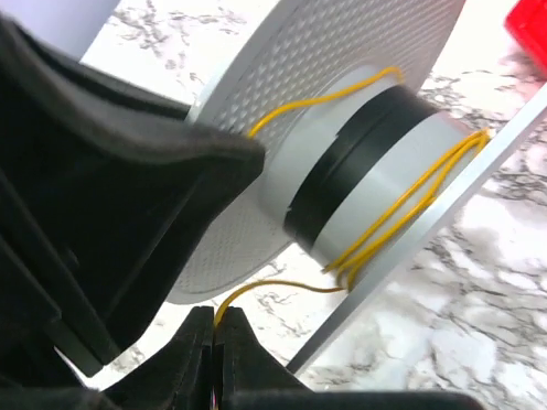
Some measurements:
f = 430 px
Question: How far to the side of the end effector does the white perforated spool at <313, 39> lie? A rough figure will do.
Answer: 3cm right.

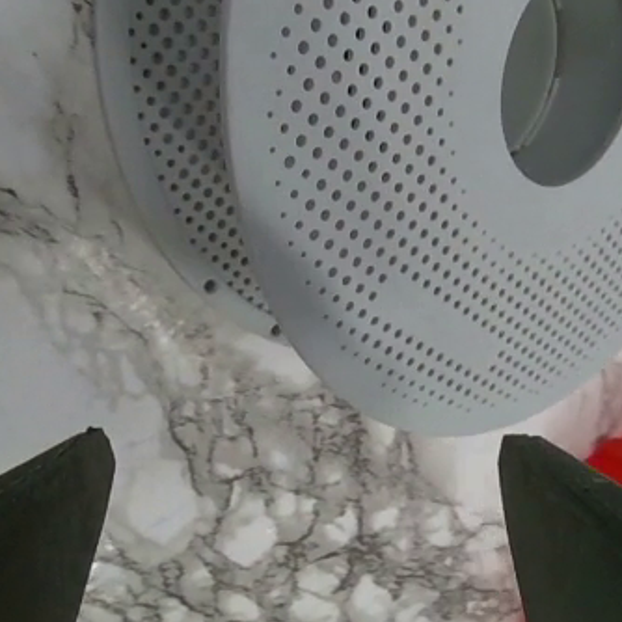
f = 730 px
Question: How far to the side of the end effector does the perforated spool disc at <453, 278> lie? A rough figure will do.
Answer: 3cm right.

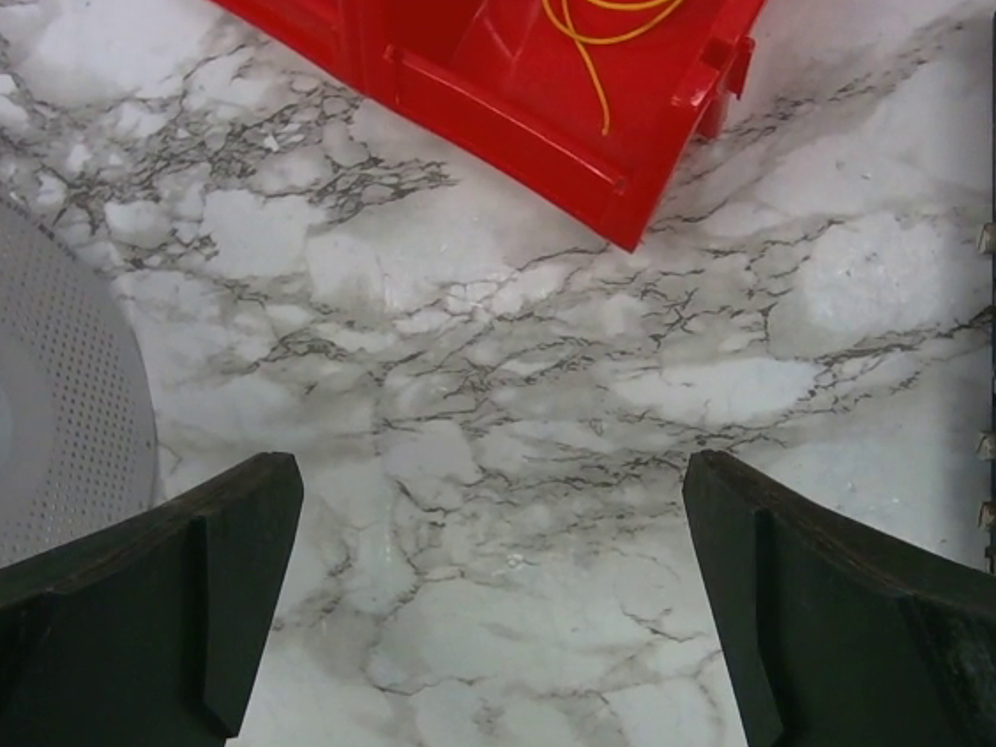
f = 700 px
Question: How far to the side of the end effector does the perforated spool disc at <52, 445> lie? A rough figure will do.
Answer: 19cm left.

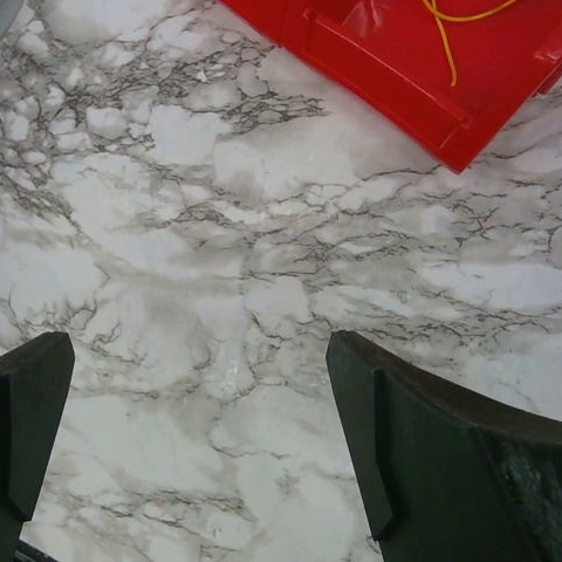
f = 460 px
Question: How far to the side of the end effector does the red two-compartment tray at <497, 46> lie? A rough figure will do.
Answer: 15cm right.

